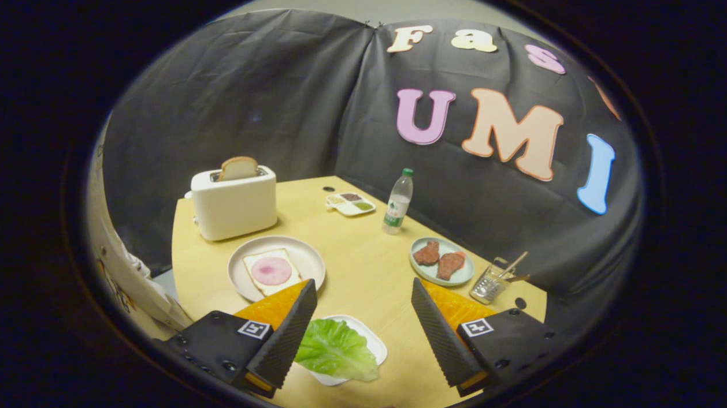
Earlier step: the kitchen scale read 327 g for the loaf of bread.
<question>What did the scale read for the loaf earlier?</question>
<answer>327 g.</answer>
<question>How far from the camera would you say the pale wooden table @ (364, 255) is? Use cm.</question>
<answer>47.9 centimeters</answer>
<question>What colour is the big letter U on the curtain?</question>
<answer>The letter U is light purple.</answer>
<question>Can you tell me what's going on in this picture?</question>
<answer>A two-jawed gripper is held over a wooden table set with a toaster, bread, lettuce, meat, a bottle and a few dishes, with colourful letters on a black curtain behind.</answer>
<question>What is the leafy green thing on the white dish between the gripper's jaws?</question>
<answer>A lettuce leaf.</answer>
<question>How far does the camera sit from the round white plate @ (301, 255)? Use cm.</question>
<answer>41.0 centimeters</answer>
